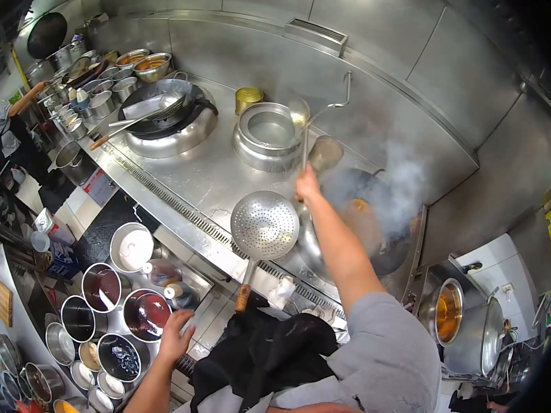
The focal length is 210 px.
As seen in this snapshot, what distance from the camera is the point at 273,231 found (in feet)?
2.681

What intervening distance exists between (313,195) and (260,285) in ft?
1.209

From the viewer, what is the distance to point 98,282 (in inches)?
21.28

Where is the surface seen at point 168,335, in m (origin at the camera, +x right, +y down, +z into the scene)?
(-0.240, 0.302, 0.377)

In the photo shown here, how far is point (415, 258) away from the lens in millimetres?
903

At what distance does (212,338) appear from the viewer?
1.205m

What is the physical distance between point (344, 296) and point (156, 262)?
0.497 meters

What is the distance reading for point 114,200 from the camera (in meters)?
1.492

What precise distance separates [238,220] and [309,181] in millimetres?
335

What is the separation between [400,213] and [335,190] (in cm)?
29.7

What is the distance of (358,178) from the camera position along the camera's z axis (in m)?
0.860

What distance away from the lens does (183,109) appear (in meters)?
0.970

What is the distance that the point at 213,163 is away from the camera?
3.150ft

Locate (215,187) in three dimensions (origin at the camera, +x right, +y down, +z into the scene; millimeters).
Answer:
(-269, -85, 919)

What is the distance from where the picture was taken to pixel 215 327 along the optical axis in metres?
1.255

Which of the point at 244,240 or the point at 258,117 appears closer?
the point at 244,240

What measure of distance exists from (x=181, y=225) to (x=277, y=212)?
37.3 centimetres

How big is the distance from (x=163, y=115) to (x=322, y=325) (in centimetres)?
102.3

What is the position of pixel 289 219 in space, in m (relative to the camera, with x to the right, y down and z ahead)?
(0.056, 0.048, 0.823)
